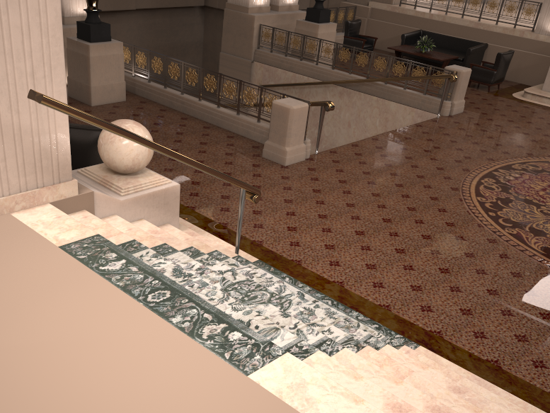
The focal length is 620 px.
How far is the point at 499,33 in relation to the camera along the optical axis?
16.1 meters

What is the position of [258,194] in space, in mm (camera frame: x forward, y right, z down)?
(5739, -149, -104)

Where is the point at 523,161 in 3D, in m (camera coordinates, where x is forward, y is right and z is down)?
(10.35, 3.93, -0.69)

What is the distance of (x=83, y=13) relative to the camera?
1182cm

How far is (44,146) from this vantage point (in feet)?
15.4

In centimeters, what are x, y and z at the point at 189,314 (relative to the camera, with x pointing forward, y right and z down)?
(364, -51, 63)

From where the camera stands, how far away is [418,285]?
626 centimetres

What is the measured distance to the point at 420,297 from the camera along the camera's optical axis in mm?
6048

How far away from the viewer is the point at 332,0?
757 inches

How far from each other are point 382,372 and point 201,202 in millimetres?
4215

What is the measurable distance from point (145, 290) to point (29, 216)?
134cm

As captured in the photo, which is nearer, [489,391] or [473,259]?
[489,391]

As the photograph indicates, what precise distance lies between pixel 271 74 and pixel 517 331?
10352mm

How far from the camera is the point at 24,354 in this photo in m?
3.12

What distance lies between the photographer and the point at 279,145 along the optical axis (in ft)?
29.5

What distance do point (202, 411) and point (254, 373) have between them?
406 millimetres

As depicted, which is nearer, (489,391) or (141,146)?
(489,391)

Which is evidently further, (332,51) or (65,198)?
(332,51)

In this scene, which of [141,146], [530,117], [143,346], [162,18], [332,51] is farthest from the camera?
[162,18]

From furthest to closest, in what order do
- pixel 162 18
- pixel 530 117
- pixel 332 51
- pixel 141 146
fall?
pixel 162 18
pixel 332 51
pixel 530 117
pixel 141 146

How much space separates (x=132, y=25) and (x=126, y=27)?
0.25 meters

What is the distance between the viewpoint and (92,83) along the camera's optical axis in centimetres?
1052

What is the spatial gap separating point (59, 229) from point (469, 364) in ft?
11.3
